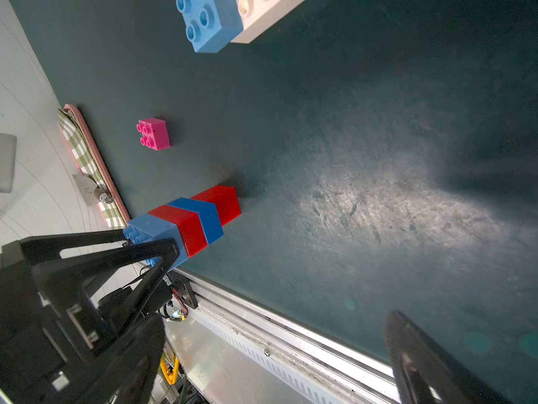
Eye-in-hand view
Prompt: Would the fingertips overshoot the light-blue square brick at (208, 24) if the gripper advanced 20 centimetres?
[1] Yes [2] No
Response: 1

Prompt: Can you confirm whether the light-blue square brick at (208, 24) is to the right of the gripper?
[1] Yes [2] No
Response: 2

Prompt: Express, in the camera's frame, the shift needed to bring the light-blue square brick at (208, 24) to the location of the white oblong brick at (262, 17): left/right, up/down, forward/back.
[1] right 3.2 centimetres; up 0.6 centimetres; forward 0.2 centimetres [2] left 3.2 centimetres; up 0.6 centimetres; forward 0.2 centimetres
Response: 1

